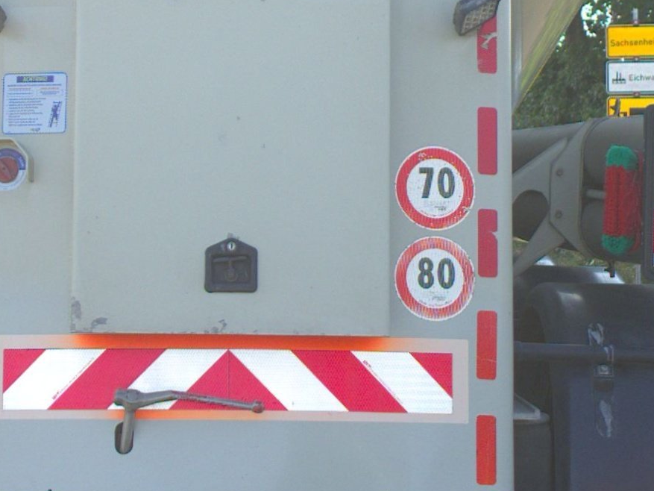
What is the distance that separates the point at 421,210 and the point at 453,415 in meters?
0.48

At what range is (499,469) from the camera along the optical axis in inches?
234

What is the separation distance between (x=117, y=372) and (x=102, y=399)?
7 cm

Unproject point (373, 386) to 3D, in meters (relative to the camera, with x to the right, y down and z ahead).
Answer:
(0.11, 0.32, 5.85)

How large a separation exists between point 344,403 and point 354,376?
0.22ft

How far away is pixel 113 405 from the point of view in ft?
19.1

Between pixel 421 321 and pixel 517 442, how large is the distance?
36 cm

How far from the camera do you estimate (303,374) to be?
588 centimetres

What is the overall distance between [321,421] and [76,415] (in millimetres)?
561

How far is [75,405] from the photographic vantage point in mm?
5829

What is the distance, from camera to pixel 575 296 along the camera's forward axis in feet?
25.4

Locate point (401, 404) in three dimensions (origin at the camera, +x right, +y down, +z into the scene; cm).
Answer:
(17, 36, 590)

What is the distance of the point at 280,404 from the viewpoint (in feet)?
19.1

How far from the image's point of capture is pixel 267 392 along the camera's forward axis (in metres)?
5.85

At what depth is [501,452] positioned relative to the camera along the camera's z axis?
593 centimetres

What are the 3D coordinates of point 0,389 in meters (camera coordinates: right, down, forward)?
(-0.76, 0.33, 5.97)

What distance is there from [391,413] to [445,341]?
0.76ft

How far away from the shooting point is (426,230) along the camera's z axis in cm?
594
